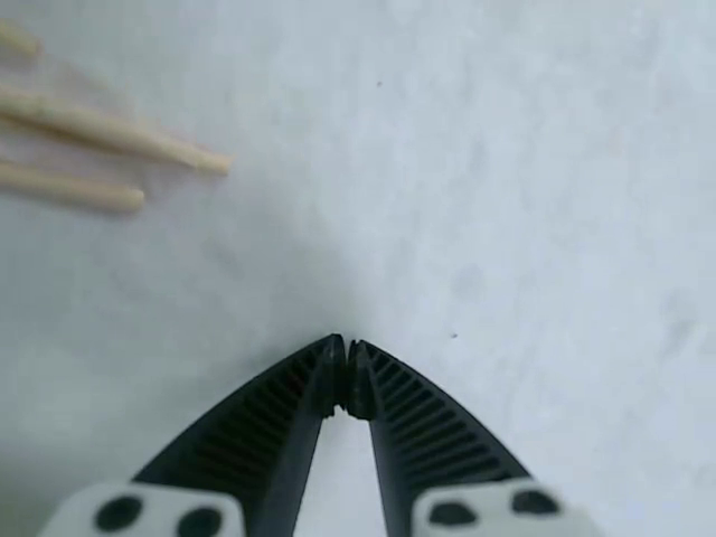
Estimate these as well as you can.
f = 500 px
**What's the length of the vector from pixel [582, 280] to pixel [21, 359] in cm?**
My estimate is 15.9cm.

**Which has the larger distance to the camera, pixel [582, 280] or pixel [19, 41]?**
I'd go with pixel [582, 280].

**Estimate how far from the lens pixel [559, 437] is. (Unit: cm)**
The depth is 16.5cm.

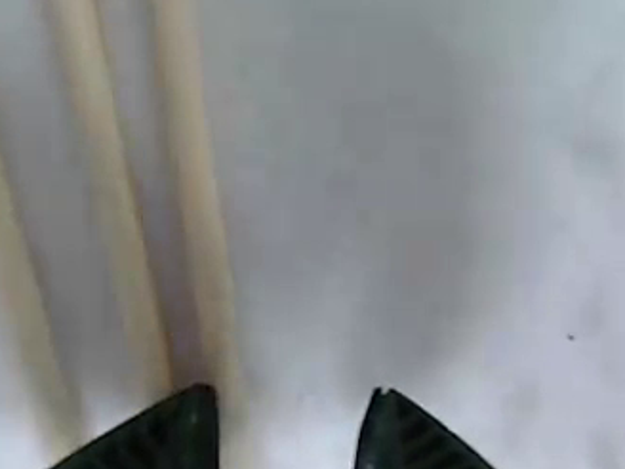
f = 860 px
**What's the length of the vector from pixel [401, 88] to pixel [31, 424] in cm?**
My estimate is 7.5cm.

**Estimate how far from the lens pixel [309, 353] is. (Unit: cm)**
The depth is 13.5cm.

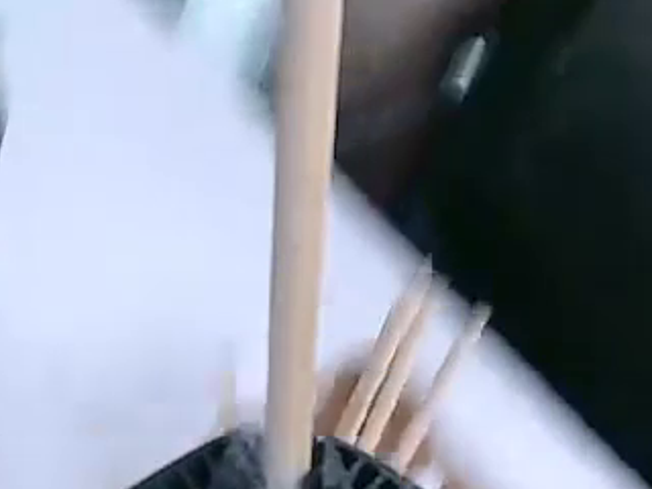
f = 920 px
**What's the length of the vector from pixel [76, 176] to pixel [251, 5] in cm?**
My estimate is 74.8cm.

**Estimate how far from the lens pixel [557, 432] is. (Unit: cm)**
The depth is 51.0cm.

